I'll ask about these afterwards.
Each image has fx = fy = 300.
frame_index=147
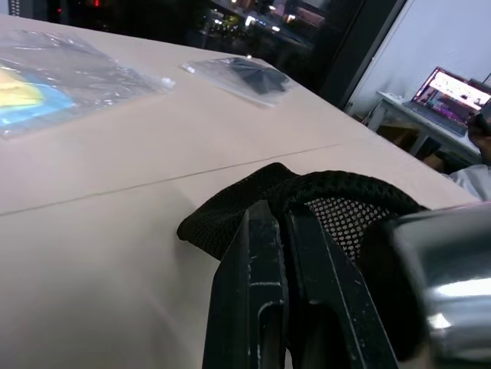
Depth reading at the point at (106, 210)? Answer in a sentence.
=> Seen from the camera, the point at (106, 210) lies at a depth of 19.9 centimeters.
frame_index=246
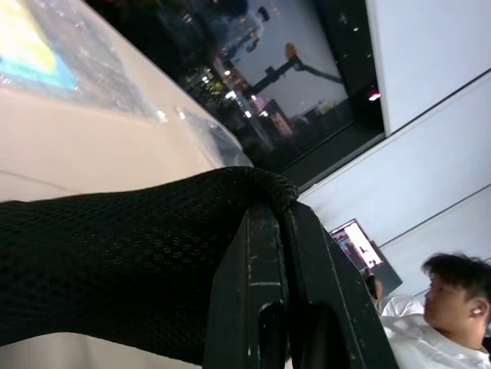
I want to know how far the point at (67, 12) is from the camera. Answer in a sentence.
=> In camera coordinates, the point at (67, 12) has a depth of 32.9 centimeters.
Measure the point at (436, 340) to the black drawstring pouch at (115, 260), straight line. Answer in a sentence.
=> The estimated distance from the black drawstring pouch at (115, 260) to the point at (436, 340) is 108.9 centimeters.
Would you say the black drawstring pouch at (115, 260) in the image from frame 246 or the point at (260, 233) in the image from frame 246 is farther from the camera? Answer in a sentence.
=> Between the black drawstring pouch at (115, 260) in the image from frame 246 and the point at (260, 233) in the image from frame 246, the greater distance from the camera belongs to the black drawstring pouch at (115, 260) in the image from frame 246.
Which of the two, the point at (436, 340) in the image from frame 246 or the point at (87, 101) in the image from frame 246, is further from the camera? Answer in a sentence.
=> When the point at (436, 340) in the image from frame 246 and the point at (87, 101) in the image from frame 246 are compared by camera distance, the farther is the point at (436, 340) in the image from frame 246.
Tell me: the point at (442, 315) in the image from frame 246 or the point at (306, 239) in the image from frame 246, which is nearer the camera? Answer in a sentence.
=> From the camera's viewpoint, the closer of the point at (442, 315) in the image from frame 246 and the point at (306, 239) in the image from frame 246 is the point at (306, 239) in the image from frame 246.
